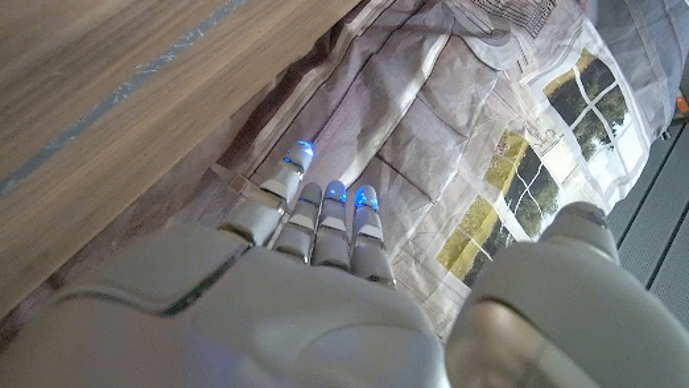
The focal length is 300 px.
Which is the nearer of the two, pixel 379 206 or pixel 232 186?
pixel 232 186

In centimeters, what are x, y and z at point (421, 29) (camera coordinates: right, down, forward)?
(17.1, -33.1, 63.8)

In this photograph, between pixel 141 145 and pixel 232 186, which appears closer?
pixel 141 145

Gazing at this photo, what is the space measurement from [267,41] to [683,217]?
191.3 cm

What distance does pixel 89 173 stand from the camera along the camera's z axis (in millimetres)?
340

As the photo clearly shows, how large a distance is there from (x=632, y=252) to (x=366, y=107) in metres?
1.592

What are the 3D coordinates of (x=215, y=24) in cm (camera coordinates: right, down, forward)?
(-12.5, -15.4, 30.1)

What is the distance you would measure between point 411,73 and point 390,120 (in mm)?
116

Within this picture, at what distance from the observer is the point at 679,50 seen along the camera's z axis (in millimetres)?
787

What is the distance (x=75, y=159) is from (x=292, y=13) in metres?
0.293

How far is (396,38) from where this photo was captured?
62.4cm

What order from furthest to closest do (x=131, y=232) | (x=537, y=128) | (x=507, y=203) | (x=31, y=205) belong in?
(x=537, y=128), (x=507, y=203), (x=131, y=232), (x=31, y=205)

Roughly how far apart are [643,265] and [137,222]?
1.874 meters

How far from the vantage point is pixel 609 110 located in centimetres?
76.8

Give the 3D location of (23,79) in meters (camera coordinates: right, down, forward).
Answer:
(-0.199, -0.066, 0.198)

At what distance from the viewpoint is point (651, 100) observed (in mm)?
816

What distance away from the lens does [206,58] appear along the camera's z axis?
33.7 centimetres

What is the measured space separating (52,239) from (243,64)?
31.4 centimetres

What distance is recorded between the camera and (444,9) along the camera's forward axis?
2.148 ft

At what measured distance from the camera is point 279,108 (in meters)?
0.522

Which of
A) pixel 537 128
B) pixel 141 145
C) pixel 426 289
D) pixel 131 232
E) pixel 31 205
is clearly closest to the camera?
pixel 31 205

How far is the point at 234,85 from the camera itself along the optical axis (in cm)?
44.9

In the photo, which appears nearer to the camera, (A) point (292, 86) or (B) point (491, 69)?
(A) point (292, 86)
